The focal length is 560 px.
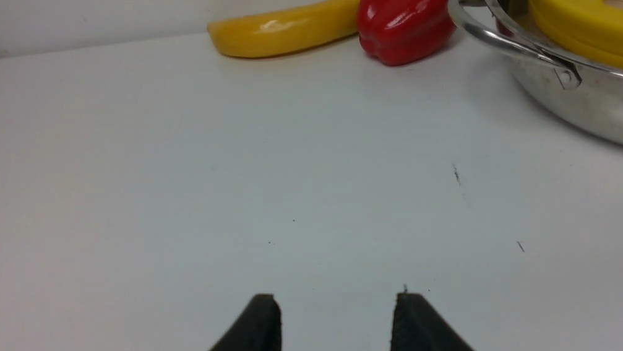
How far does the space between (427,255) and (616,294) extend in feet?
0.311

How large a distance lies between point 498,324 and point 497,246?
5.2cm

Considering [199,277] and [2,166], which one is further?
[2,166]

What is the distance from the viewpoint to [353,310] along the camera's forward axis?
285 millimetres

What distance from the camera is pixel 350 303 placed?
0.289m

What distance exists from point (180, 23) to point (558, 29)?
1.145 ft

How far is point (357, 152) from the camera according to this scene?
15.32 inches

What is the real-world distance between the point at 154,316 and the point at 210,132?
170 millimetres

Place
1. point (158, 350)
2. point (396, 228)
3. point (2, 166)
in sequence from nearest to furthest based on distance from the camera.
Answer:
point (158, 350) < point (396, 228) < point (2, 166)

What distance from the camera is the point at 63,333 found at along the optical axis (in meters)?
0.293

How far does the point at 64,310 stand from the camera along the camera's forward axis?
12.00 inches

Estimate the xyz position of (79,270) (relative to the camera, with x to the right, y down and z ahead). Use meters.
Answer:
(-0.134, 0.055, 0.326)

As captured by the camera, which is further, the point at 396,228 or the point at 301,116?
the point at 301,116

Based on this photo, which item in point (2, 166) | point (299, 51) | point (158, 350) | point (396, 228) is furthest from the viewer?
point (299, 51)

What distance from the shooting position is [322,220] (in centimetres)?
33.9

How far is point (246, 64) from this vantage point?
19.92 inches

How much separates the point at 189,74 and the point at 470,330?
0.339 metres

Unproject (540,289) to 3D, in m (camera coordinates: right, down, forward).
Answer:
(0.117, 0.058, 0.282)

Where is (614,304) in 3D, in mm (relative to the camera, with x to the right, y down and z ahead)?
(149, 63, 270)

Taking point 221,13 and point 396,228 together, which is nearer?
point 396,228

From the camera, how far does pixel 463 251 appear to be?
1.009ft

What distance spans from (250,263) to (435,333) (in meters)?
0.231

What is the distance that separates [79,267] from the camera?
32.9 cm
